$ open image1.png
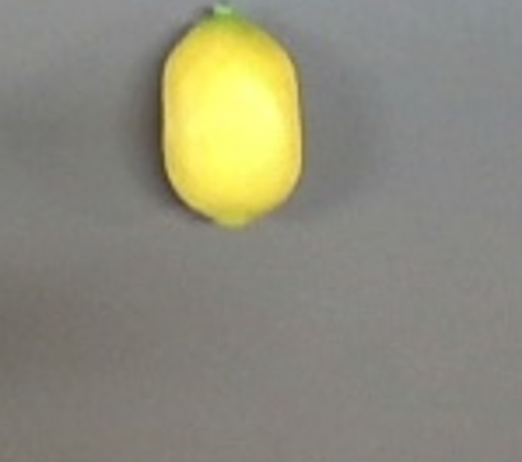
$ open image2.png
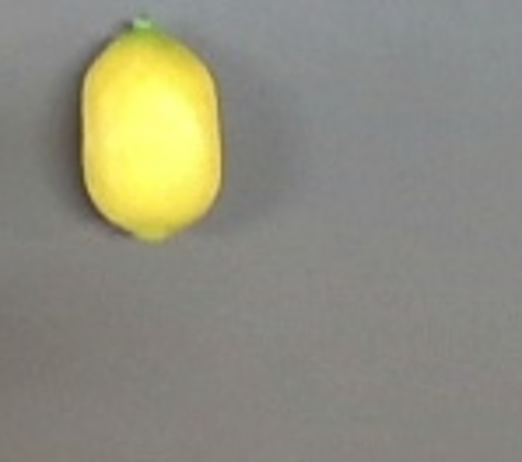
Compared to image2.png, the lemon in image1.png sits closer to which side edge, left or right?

right

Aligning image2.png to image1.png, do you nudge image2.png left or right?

right

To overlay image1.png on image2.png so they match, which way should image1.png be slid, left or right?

left

